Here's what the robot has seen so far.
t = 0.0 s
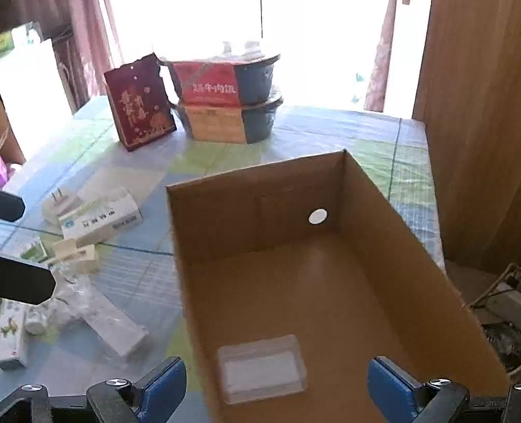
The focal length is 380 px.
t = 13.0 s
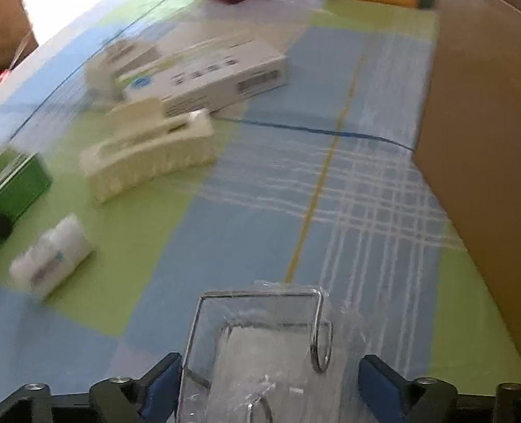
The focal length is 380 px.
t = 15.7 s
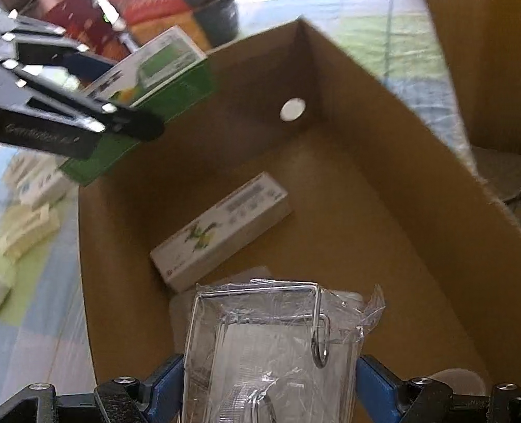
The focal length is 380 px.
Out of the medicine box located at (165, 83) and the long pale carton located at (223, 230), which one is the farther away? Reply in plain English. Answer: From the camera's viewpoint, the farther of the medicine box located at (165, 83) and the long pale carton located at (223, 230) is the long pale carton.
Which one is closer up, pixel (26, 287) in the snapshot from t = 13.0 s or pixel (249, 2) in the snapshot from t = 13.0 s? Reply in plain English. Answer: Comparing pixel (26, 287) in the snapshot from t = 13.0 s with pixel (249, 2) in the snapshot from t = 13.0 s, the nearer to the camera is pixel (26, 287) in the snapshot from t = 13.0 s.
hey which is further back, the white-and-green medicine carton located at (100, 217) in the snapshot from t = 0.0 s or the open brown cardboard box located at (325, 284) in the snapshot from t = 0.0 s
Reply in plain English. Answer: Of the white-and-green medicine carton located at (100, 217) in the snapshot from t = 0.0 s and the open brown cardboard box located at (325, 284) in the snapshot from t = 0.0 s, the one sitting further away is the white-and-green medicine carton.
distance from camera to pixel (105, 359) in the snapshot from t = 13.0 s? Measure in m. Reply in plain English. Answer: From where the picture was taken, pixel (105, 359) in the snapshot from t = 13.0 s is about 0.168 m away.
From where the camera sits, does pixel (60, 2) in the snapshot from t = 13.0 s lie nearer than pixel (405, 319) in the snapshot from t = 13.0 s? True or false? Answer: false
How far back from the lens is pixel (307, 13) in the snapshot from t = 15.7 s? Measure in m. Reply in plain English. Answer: The range from the camera to pixel (307, 13) in the snapshot from t = 15.7 s is 0.574 m.
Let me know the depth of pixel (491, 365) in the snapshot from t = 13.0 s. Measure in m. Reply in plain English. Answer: Measured from the camera, pixel (491, 365) in the snapshot from t = 13.0 s is 0.148 m away.
